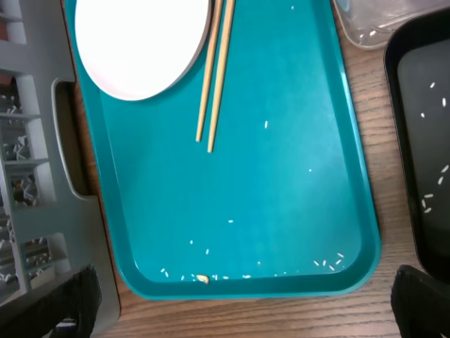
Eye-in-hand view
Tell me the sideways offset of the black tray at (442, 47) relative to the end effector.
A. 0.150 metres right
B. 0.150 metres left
A. 0.150 metres right
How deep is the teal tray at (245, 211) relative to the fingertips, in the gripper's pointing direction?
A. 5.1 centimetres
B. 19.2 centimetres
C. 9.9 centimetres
B. 19.2 centimetres
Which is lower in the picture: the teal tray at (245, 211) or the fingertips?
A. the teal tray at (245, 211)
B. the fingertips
B. the fingertips
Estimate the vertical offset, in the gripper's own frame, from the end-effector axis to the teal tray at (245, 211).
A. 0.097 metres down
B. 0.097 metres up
A. 0.097 metres down
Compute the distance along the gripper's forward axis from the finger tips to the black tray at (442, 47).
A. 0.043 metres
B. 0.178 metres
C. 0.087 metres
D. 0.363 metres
B. 0.178 metres
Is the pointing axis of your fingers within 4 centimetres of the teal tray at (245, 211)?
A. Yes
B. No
B. No
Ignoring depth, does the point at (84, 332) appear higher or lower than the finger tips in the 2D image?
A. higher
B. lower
B. lower
